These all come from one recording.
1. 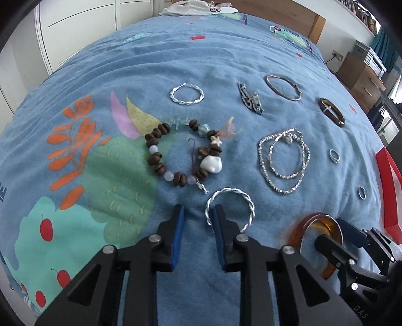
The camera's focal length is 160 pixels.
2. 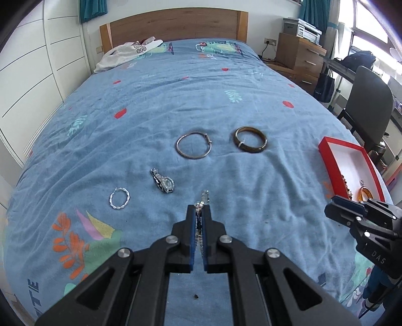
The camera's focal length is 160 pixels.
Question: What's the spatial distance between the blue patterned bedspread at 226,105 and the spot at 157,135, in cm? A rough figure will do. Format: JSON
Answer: {"answer_cm": 21}

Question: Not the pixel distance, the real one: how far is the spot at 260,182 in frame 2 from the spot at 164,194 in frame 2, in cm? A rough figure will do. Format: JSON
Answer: {"answer_cm": 16}

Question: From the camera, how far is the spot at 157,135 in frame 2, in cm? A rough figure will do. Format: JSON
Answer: {"answer_cm": 32}

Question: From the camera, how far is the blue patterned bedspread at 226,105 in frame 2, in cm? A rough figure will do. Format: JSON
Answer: {"answer_cm": 40}

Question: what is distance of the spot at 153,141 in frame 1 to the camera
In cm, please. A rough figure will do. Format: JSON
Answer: {"answer_cm": 13}

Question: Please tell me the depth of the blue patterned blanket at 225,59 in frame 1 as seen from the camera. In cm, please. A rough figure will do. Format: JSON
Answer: {"answer_cm": 22}

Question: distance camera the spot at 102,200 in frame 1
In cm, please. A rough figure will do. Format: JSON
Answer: {"answer_cm": 10}

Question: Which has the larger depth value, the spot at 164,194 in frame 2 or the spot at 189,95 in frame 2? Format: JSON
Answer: {"answer": "spot at 189,95 in frame 2"}

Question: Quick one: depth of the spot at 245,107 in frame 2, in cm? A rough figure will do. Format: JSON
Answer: {"answer_cm": 40}

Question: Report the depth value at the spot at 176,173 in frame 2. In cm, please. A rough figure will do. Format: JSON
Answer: {"answer_cm": 27}

